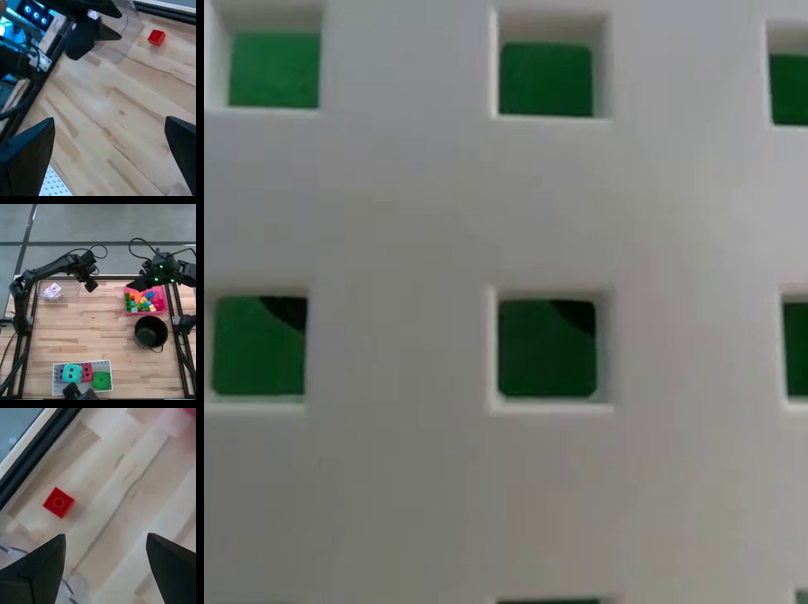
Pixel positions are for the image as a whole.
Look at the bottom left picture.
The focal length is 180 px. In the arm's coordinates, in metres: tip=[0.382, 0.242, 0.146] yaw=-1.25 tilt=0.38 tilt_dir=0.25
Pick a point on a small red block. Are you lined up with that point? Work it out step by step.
Small red block: pixel (59, 502)
Spot straight below the gripper: (95, 526)
Gap right in the picture ≈ -0.049 m
Gap up in the picture ≈ 0.033 m
Picture right, in the arm's axes = (cos(yaw), sin(yaw)) = (cos(-1.25), sin(-1.25)) = (0.315, -0.949)
Picture up, in the arm's axes = (-sin(yaw), cos(yaw)) = (0.949, 0.315)
Move = gap right × picture right + gap up × picture up = -0.049 × (0.315, -0.949) + 0.033 × (0.949, 0.315) = (0.016, 0.057) m
Goal = tip + move = (0.382, 0.242) + (0.016, 0.057) = (0.398, 0.299) m
Distance to move = √(0.016² + 0.057²) = 0.059 m
Lined up (within 0.02 m)? 0.059 ≥ 0.02, so no
